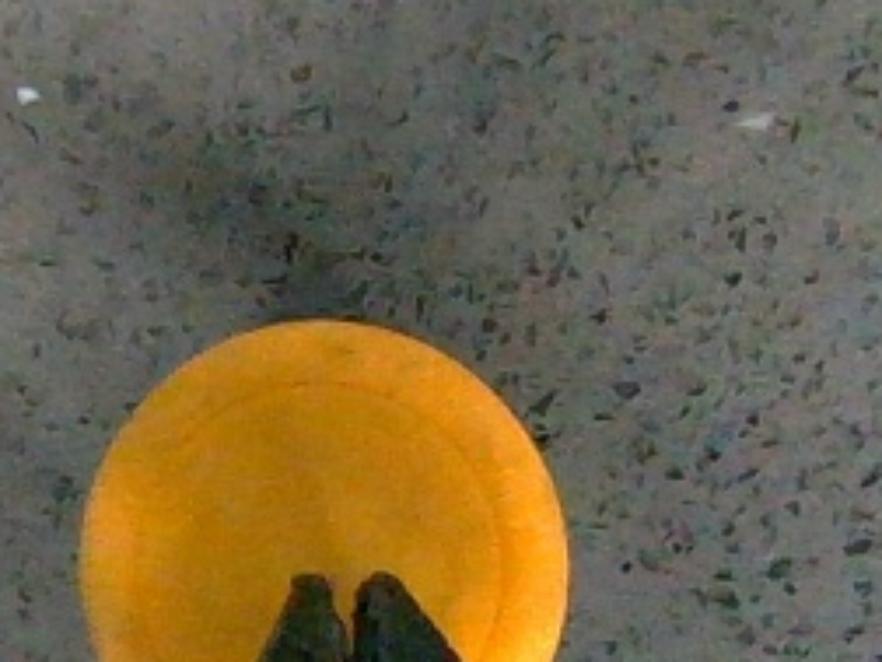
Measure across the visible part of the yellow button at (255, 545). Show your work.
Actual size: about 3.6 cm
Edge pixels: (82, 576), (555, 493)
Size in the image = sqrt((555 - 82)^2 + (576 - 493)^2) = 480 px
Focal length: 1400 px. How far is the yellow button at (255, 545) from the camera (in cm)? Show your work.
Distance from the camera = focal length * actual size / size in the image = 1400 * 3.6 / 480 = 10.5 cm
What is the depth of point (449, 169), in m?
0.18
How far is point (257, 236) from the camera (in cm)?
18.1
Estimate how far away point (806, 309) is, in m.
0.17
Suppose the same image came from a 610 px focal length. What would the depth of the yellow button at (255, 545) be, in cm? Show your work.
Distance from the camera = focal length * actual size / size in the image = 610 * 3.6 / 480 = 4.6 cm
